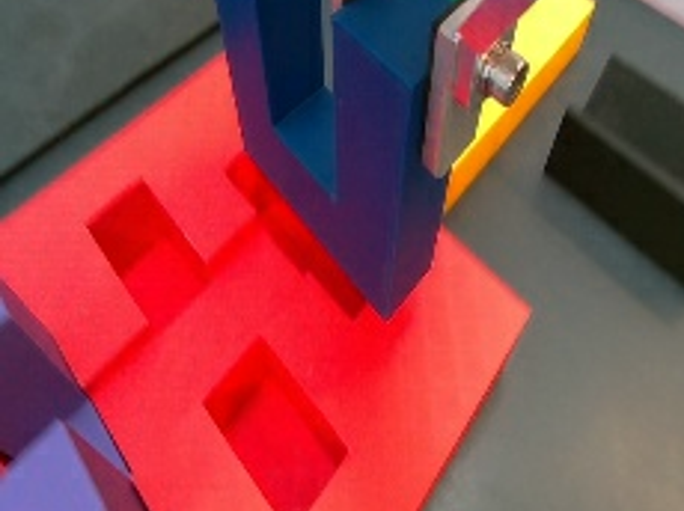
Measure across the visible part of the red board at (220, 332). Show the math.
Physical size ≈ 23.4 cm
Opposite edges: (40, 193), (426, 492)
Apparent size = sqrt((426 - 40)^2 + (492 - 193)^2) = 488 px
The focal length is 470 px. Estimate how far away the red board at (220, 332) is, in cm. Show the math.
Depth = focal length * physical size / apparent size = 470 * 23.4 / 488 = 22.5 cm
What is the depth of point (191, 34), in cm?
39.3
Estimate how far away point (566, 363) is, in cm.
27.7
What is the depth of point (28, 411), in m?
0.19
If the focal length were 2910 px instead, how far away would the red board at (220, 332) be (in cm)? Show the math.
Depth = focal length * physical size / apparent size = 2910 * 23.4 / 488 = 139.5 cm
